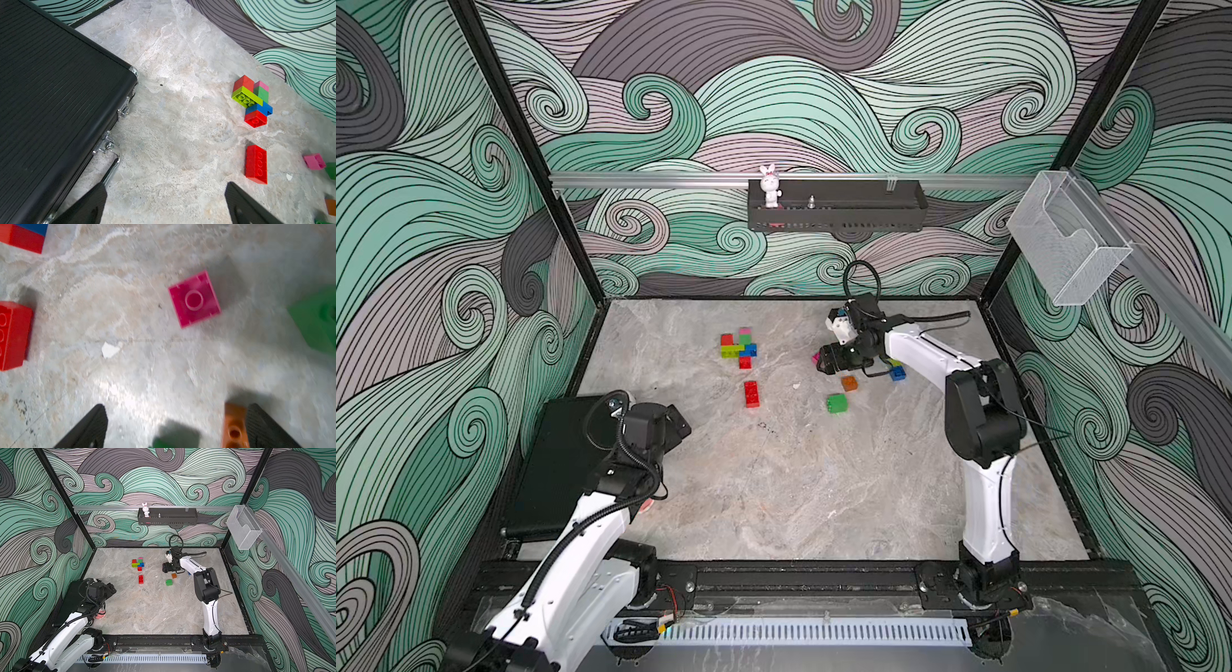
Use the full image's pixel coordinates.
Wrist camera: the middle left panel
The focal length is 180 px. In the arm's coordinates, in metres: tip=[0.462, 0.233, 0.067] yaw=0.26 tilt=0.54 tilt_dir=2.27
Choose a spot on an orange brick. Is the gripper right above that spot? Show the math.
Orange brick: at (234, 435)
Spot straight below the gripper: (191, 376)
Error right in the image ≈ 0.035 m
Error up in the image ≈ -0.029 m
Image right, in the arm's axes = (cos(yaw), sin(yaw)) = (cos(0.26), sin(0.26)) = (0.966, 0.257)
Image up, in the arm's axes = (-sin(yaw), cos(yaw)) = (-0.257, 0.966)
Move = error right × image right + error up × image up = 0.035 × (0.966, 0.257) + (-0.029) × (-0.257, 0.966) = (0.041, -0.019) m
New position = tip + move = (0.462, 0.233) + (0.041, -0.019) = (0.503, 0.214) m
Length of the move = √(0.041² + (-0.019)²) = 0.045 m
Lined up (within 0.02 m)? 0.045 ≥ 0.02, so no
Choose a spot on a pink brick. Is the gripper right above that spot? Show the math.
Pink brick: at (193, 299)
Spot straight below the gripper: (191, 376)
Error right in the image ≈ 0.006 m
Error up in the image ≈ 0.062 m
Image right, in the arm's axes = (cos(yaw), sin(yaw)) = (cos(0.26), sin(0.26)) = (0.966, 0.257)
Image up, in the arm's axes = (-sin(yaw), cos(yaw)) = (-0.257, 0.966)
Move = error right × image right + error up × image up = 0.006 × (0.966, 0.257) + 0.062 × (-0.257, 0.966) = (-0.010, 0.061) m
New position = tip + move = (0.462, 0.233) + (-0.010, 0.061) = (0.452, 0.294) m
Length of the move = √((-0.010)² + 0.061²) = 0.062 m
Lined up (within 0.02 m)? 0.062 ≥ 0.02, so no
